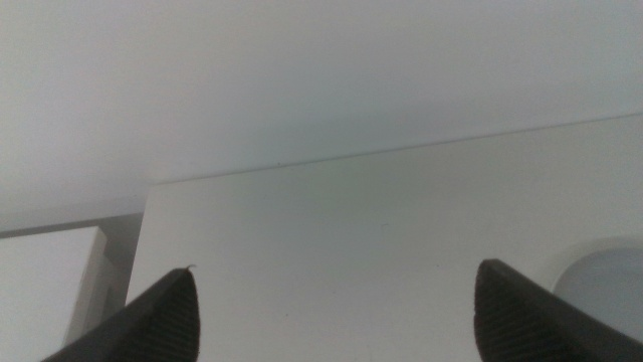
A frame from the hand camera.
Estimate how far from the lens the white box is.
The white box sits about 53.0 cm away.
